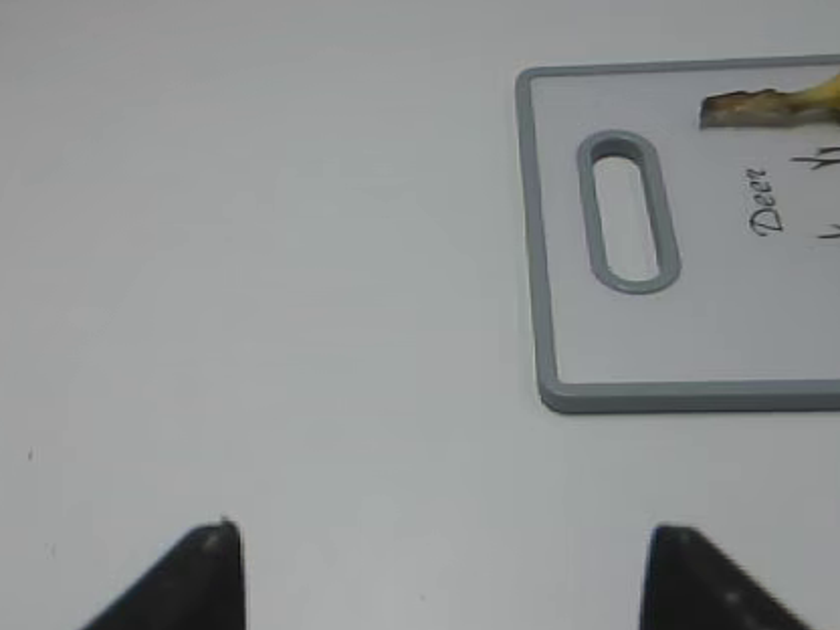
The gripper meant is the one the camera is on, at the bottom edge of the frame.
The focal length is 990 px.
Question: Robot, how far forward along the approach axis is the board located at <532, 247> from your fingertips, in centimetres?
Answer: 34.6 centimetres

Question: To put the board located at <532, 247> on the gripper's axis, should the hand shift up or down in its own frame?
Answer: Down

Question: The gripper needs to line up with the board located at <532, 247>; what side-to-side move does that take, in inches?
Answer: Right 1.9 inches

